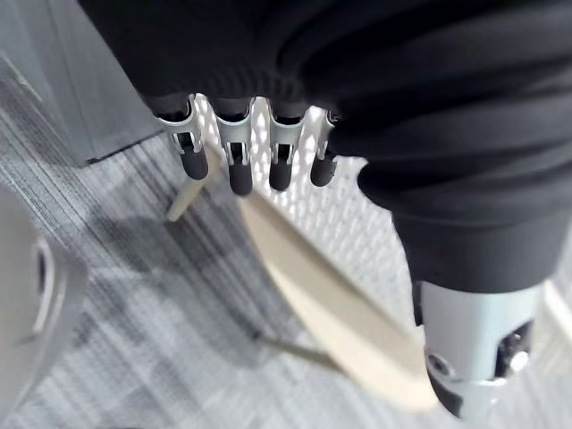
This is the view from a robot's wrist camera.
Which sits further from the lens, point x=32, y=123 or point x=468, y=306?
Point x=32, y=123.

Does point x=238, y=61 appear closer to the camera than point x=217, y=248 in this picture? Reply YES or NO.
YES.

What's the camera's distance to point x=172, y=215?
55.6 centimetres.

